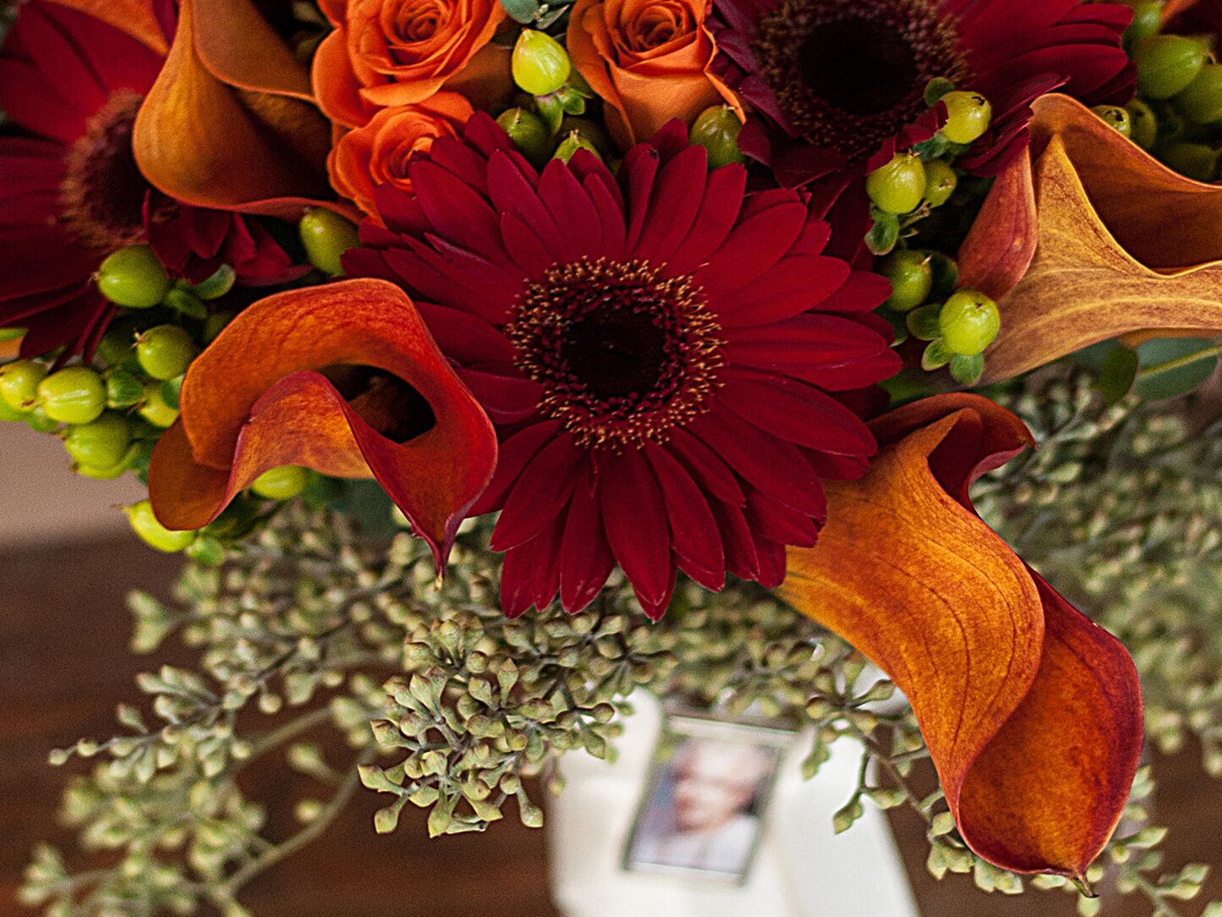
Q1. For this image, determine the depth of the red gerbera daisy at (637,360).
A1. 521mm

Q2. For this image, determine the depth of pixel (324,889).
A2. 750mm

Q3. For this image, determine the depth of the orange calla lily at (978,643).
A3. 518mm

Q4. For this image, determine the depth of the metal photo frame charm.
A4. 634mm

Q5. For this image, determine the depth of pixel (1032,817).
A5. 519mm

Q6. For this image, determine the depth of pixel (771,114).
A6. 531mm

